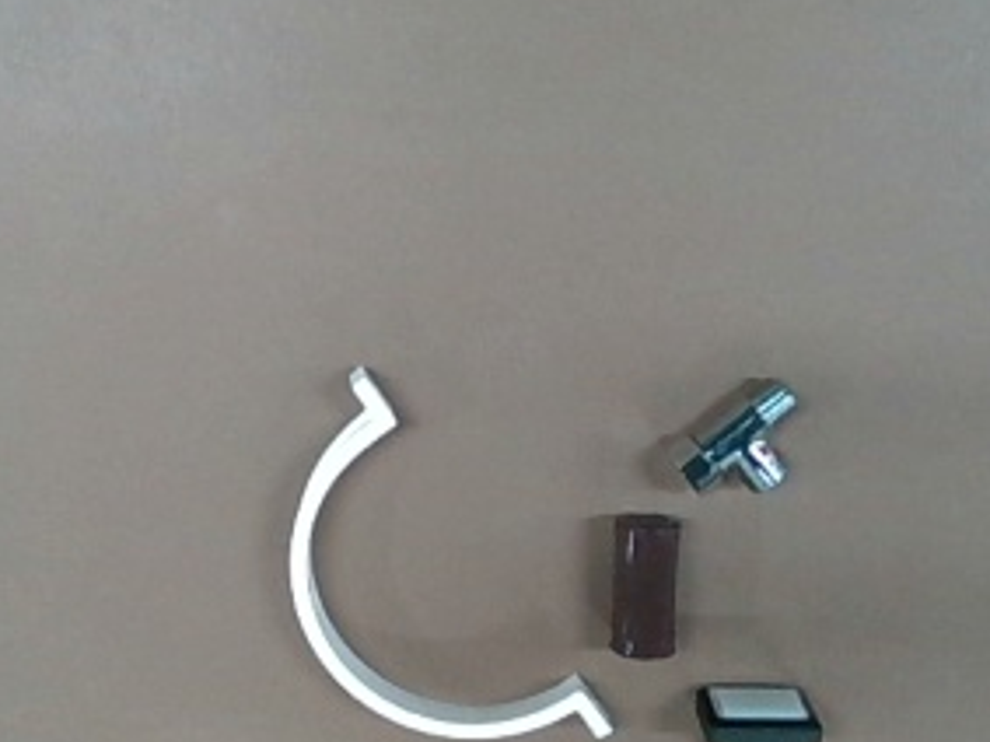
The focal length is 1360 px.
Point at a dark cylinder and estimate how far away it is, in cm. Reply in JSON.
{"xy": [641, 537], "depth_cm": 59.6}
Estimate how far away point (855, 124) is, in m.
0.579
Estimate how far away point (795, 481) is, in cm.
61.0
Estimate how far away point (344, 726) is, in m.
0.643
